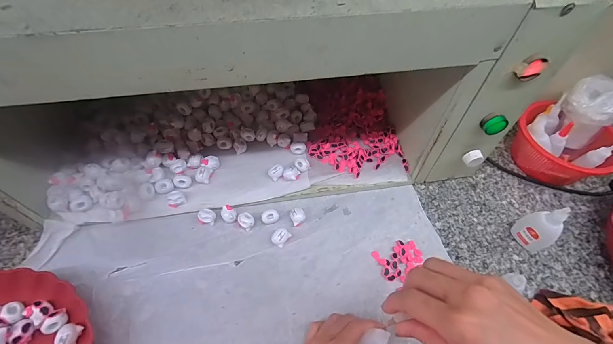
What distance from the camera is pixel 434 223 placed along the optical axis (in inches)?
17.78

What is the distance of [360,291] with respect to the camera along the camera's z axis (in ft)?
1.27

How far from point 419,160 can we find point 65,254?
52.3cm

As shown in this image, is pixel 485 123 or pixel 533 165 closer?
pixel 485 123

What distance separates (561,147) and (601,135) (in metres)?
0.07

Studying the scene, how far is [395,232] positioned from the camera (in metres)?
0.44

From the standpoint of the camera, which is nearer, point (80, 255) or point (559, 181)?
point (80, 255)

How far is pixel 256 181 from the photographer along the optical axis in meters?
0.47

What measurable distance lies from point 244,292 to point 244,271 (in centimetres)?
2.7

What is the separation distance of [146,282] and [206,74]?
29.3 cm

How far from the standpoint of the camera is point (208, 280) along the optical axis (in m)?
0.39

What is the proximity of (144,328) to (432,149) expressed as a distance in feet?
1.44

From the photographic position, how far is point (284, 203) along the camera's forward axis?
0.47 metres

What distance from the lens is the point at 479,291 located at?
0.20 meters

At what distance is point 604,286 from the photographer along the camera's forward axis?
0.40 metres

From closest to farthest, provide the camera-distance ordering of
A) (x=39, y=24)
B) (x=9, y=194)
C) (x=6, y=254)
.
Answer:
(x=39, y=24), (x=9, y=194), (x=6, y=254)

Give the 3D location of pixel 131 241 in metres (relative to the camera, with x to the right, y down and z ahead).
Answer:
(-0.249, 0.099, 0.420)

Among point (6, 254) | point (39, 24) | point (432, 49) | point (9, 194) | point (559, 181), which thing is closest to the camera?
point (39, 24)

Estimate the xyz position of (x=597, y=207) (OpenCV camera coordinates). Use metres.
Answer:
(0.466, 0.057, 0.473)

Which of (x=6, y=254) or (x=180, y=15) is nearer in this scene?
(x=180, y=15)

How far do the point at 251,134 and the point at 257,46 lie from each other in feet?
0.85

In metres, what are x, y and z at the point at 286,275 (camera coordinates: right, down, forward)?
(-0.027, 0.139, 0.396)

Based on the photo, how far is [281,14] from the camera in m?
0.24
